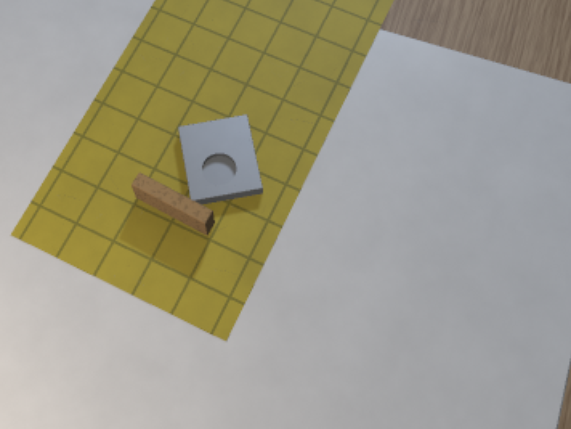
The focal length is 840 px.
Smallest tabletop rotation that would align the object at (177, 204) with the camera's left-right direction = 28 deg
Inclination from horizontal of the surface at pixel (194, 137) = 0 deg
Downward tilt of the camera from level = 71 deg
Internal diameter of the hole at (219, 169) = 4 centimeters
